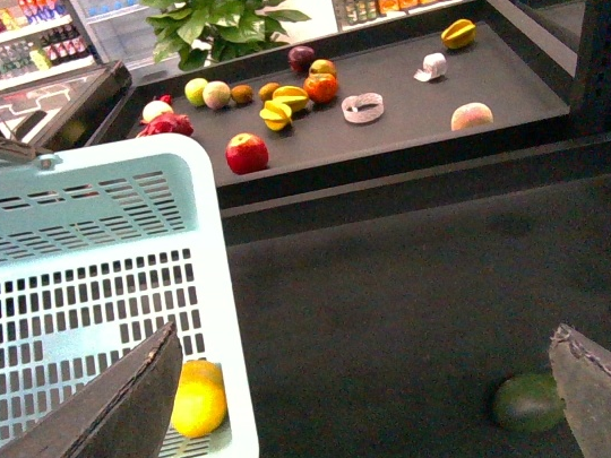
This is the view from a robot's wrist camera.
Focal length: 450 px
Depth of point (200, 357) from the viewer? Report lengths in m. Just the number.
Answer:
0.515
Tell me whether the mango at (200, 398) is closer to the camera than the basket at (87, 247). Write 1 for yes and 0 for no.
Answer:
1
Where along the depth axis is point (48, 224), counting from the camera? Report lengths in m. Just the number.
Answer:
0.447
Could you check if point (82, 77) is closer to the camera than 0.9 m? Write 1 for yes and 0 for no.
Answer:
0
i need the depth for point (207, 404)
Report lengths in m. Just the number.
Answer:
0.426
For this image, is point (422, 87) less than 2 m away from the camera? Write 1 for yes and 0 for no.
Answer:
1
